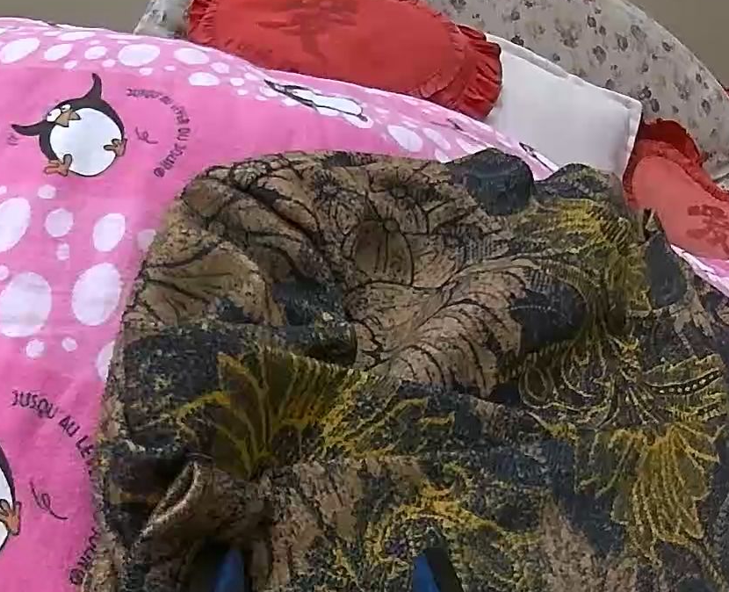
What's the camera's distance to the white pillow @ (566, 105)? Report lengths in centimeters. Around 74.6 cm.
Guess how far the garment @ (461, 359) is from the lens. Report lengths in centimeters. 16.4 cm or so.
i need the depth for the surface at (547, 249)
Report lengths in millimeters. It's 202 mm away.
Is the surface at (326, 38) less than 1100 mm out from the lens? yep
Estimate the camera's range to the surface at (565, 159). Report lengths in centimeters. Estimated at 72.2 cm.
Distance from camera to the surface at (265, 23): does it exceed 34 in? nope
